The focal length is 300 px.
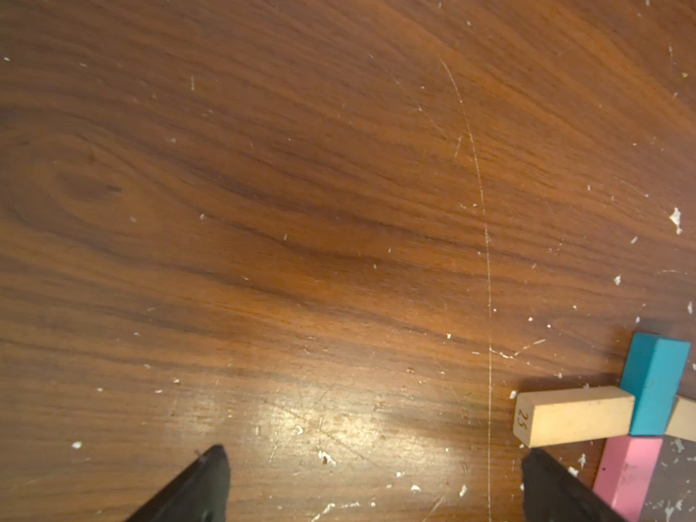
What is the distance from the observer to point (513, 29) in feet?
0.47

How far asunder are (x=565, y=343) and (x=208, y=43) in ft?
0.75

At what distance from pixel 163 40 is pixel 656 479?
395 mm

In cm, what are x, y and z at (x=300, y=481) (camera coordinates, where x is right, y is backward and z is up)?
(-2.4, -14.9, -10.5)

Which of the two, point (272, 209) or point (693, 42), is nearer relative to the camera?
point (272, 209)

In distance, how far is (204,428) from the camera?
0.14 metres

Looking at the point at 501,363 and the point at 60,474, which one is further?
the point at 501,363

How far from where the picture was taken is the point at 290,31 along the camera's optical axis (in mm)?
127

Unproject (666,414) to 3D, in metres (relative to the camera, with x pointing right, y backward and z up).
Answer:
(0.208, -0.174, -0.094)

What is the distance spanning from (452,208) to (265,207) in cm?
8.8

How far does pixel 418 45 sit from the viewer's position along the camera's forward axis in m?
0.14

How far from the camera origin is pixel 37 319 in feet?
0.40

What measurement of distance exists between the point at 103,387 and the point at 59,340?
0.02 meters

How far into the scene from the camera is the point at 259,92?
127mm

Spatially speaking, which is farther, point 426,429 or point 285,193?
point 426,429

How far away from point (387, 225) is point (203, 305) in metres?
0.09

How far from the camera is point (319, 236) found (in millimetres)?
138

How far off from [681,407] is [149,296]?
318 mm

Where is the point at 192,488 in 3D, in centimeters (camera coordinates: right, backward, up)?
(-3.8, -7.5, -5.3)

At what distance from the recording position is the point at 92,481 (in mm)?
132

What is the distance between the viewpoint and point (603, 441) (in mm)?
186
